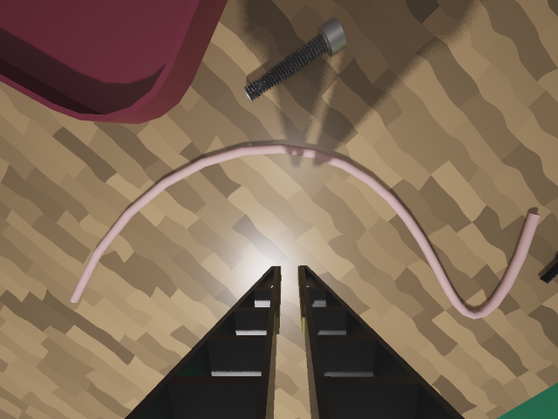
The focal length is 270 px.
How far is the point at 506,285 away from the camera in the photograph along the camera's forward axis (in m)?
0.199

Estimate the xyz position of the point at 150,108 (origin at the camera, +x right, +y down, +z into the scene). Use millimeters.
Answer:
(-78, -61, 163)

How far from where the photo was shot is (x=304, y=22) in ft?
0.548

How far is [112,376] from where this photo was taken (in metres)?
0.249

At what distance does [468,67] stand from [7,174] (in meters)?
0.333

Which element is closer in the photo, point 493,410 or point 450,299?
point 450,299

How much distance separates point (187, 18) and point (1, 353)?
33.2cm

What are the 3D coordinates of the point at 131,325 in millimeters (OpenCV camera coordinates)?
(-129, 100, 233)

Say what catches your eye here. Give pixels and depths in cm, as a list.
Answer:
- bolt (302, 57): 16.0 cm

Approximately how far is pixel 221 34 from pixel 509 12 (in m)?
0.176

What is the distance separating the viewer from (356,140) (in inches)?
7.24

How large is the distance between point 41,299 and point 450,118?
1.151ft

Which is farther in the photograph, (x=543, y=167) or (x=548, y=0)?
(x=543, y=167)

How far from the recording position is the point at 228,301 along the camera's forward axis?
0.727 ft

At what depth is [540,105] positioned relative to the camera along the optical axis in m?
0.172

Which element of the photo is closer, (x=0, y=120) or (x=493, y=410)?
(x=0, y=120)

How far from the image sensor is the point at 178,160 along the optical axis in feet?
0.635

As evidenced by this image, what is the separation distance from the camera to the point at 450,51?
167 millimetres
